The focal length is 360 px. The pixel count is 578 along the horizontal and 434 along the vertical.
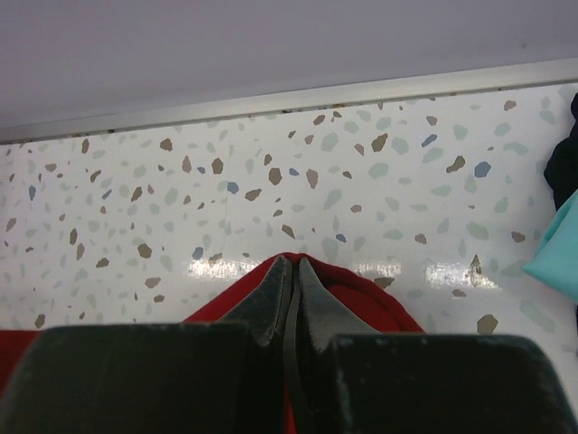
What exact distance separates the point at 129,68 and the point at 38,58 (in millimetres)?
94

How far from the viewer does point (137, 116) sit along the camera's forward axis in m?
0.47

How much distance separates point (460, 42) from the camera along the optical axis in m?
0.32

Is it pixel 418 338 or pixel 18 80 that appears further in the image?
pixel 18 80

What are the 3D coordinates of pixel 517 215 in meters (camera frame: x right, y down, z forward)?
(0.190, -0.006, 0.302)

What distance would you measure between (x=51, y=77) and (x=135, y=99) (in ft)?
0.29

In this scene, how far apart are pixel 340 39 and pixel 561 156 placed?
0.707 ft

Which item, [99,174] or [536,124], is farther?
[99,174]

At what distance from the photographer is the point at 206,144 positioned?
1.333ft

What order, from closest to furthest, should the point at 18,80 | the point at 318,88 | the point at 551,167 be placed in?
the point at 551,167 → the point at 318,88 → the point at 18,80

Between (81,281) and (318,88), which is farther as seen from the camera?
(81,281)

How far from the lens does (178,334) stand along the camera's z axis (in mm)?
34

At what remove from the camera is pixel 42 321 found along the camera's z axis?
1.436ft

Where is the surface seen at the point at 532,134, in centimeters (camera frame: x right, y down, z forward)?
(20.7, -7.8, 30.8)

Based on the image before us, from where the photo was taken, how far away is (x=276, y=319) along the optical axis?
8.3cm

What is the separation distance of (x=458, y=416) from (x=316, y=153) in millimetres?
347

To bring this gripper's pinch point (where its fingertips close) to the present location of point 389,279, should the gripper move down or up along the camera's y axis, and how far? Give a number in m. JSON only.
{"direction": "down", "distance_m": 0.034}

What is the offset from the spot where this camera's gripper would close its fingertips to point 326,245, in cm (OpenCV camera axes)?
(3.1, 0.4, 19.8)

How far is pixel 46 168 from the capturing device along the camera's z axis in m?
0.48

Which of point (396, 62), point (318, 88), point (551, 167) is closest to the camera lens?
point (551, 167)

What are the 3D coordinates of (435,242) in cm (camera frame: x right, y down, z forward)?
(12.5, 1.8, 31.9)

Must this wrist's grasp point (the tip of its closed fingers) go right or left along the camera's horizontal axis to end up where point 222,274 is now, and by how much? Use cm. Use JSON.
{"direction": "left", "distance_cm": 7.6}

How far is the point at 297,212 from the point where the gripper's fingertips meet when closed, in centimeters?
21.4

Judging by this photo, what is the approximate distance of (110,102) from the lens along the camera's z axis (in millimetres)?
454

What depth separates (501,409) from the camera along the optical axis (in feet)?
0.10

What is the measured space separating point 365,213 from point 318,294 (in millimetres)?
249

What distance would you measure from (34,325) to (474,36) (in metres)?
0.58
